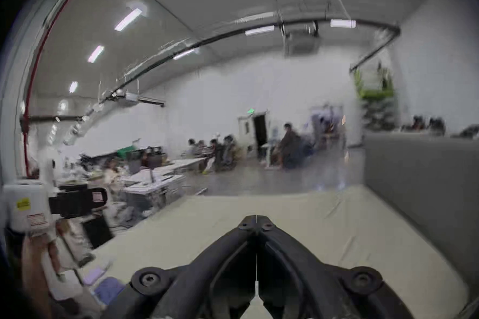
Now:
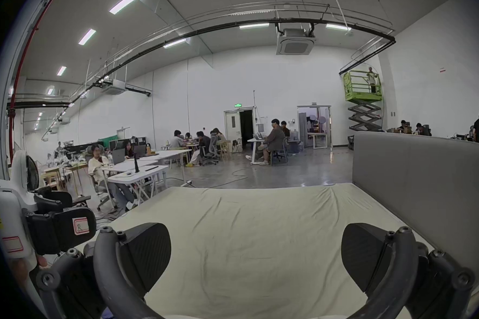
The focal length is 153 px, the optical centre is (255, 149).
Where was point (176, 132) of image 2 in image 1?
[190, 141]
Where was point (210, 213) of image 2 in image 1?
[223, 219]
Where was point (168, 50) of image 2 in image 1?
[178, 61]
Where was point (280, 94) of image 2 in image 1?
[291, 97]
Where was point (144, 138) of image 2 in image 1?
[159, 148]
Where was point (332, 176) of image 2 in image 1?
[347, 178]
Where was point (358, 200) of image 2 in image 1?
[368, 203]
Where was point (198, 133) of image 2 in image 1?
[212, 141]
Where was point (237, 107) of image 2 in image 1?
[249, 112]
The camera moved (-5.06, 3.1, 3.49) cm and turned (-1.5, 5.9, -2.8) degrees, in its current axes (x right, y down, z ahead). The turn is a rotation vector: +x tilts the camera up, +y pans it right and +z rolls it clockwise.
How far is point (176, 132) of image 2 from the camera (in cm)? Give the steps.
In image 1: (190, 141)
Lens distortion: too large to triangulate
Depth by eye ≈ 482.4 cm
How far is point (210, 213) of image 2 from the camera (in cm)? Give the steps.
In image 1: (223, 219)
Lens distortion: too large to triangulate
Depth by eye ≈ 100.8 cm
